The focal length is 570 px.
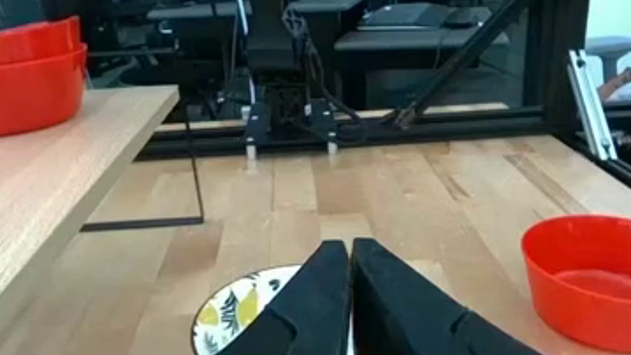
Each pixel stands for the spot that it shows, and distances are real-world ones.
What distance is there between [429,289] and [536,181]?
602mm

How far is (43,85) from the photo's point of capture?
0.37 meters

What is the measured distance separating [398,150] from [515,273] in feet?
1.06

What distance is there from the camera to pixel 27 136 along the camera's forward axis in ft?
1.21

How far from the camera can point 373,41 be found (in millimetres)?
1240

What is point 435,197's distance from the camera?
1.999ft

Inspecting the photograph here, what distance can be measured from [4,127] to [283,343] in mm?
368

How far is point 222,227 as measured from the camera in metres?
0.57

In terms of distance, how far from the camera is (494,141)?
0.78 m

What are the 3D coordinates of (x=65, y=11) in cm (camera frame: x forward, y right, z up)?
(39.1, -17.6, 11.7)

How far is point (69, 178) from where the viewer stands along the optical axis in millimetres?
288

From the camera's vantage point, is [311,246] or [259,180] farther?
[259,180]

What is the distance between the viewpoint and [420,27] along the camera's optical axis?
135.5 cm

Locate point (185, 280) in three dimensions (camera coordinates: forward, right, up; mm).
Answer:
(479, -110, -87)

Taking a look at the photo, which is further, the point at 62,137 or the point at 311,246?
the point at 311,246

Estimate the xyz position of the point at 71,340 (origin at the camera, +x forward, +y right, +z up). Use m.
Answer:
(0.406, -0.177, -0.118)

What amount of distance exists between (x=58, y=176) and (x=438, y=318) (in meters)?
0.27

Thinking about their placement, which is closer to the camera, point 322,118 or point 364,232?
point 364,232

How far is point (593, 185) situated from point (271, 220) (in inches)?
13.76

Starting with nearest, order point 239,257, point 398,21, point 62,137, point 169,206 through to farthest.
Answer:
point 62,137, point 239,257, point 169,206, point 398,21

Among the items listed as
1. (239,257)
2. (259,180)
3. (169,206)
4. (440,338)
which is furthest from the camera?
(259,180)

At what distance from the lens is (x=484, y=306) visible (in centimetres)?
42.4

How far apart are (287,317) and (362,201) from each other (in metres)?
0.55
